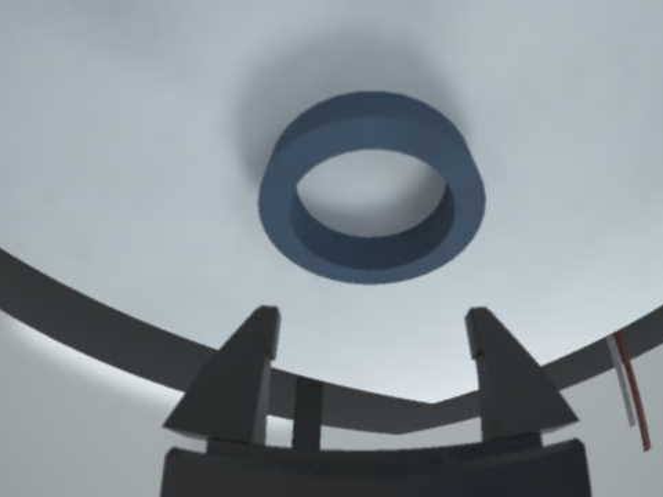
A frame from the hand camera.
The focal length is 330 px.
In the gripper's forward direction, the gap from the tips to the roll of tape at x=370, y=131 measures 4.5 centimetres.
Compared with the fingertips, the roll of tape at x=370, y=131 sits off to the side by 0.2 centimetres to the left.
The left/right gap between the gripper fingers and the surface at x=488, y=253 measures 7.9 centimetres to the right.
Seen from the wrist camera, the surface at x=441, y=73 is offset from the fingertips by 2.7 centimetres to the right.
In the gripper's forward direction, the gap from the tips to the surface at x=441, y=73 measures 6.9 centimetres.
